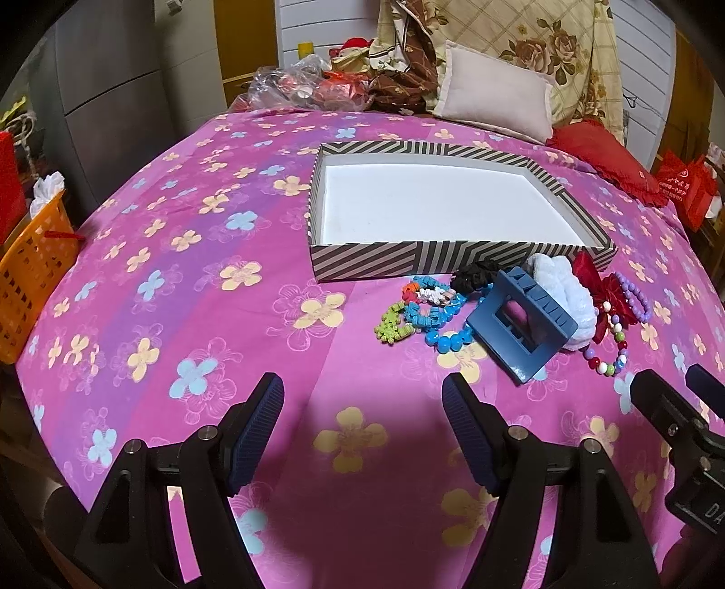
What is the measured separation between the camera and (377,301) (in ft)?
0.69

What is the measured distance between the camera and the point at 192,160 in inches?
17.79

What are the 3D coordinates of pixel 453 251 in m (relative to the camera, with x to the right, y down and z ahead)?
(0.069, -0.040, 0.202)

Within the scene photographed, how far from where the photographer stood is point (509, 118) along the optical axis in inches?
24.73

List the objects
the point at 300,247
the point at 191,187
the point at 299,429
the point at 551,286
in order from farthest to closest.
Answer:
the point at 191,187 > the point at 300,247 > the point at 551,286 > the point at 299,429

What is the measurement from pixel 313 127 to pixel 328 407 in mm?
575

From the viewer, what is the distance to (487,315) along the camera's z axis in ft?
0.58

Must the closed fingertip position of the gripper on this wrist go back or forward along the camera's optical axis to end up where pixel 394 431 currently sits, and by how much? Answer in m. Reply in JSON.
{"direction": "forward", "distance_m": 0.020}

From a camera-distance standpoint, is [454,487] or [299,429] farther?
[299,429]

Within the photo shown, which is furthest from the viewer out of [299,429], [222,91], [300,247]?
[222,91]

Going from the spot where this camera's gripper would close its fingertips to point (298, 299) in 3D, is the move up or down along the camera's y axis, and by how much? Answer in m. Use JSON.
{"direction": "up", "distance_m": 0.038}

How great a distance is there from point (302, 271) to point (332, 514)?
186mm

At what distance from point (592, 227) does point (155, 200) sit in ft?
2.13

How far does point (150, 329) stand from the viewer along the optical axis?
195 millimetres

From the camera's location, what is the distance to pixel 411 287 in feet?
0.67

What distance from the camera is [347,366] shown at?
177 millimetres

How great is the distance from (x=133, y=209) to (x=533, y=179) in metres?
0.67

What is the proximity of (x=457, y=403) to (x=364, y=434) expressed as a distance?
0.245 ft

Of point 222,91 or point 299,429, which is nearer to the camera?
point 299,429

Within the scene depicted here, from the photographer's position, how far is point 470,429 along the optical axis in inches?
3.21

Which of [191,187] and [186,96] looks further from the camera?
[186,96]

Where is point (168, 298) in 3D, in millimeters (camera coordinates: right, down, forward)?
(-182, -5, 216)

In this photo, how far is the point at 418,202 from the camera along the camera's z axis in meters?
0.30

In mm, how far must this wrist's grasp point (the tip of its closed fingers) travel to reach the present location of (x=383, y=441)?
49

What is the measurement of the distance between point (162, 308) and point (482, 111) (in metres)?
0.92

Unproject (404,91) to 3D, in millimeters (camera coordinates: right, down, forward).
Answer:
(126, -647, 659)

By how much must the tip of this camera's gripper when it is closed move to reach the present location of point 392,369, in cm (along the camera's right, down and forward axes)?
(1.9, 0.8, 4.5)
